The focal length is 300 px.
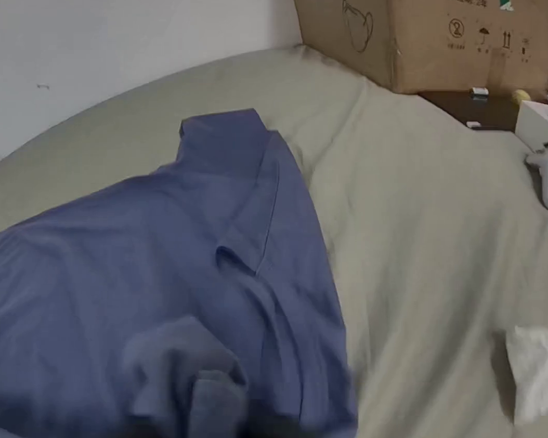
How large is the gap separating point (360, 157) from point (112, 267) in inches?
12.16

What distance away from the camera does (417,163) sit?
34.8 cm

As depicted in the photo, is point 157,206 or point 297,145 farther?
point 297,145

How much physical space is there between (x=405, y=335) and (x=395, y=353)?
0.65 inches

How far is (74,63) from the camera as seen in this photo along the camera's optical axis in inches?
31.38

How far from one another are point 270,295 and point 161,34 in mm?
995

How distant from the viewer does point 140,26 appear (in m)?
0.802

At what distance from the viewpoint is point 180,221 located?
0.281 meters

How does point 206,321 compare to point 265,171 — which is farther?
point 265,171

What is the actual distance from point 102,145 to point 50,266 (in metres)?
0.357

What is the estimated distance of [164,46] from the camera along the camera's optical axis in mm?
870

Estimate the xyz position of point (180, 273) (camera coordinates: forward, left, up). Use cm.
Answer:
(23.4, 7.7, -4.5)

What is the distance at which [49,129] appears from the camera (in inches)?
34.22

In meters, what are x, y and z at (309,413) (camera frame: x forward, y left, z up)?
(0.155, -0.028, -0.116)

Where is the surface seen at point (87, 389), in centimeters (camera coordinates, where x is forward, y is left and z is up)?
(16.5, 13.9, -12.7)

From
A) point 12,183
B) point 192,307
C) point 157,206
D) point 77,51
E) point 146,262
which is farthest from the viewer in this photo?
point 77,51

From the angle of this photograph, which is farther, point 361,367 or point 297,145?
point 297,145

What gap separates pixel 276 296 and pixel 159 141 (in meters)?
0.390

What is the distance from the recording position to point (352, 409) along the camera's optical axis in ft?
0.513

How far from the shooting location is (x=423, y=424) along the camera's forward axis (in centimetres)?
14.6

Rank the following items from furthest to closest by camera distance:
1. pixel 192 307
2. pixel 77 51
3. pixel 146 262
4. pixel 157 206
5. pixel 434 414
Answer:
pixel 77 51 → pixel 157 206 → pixel 146 262 → pixel 192 307 → pixel 434 414

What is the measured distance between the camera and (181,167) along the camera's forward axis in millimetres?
353

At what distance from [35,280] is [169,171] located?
21.8cm
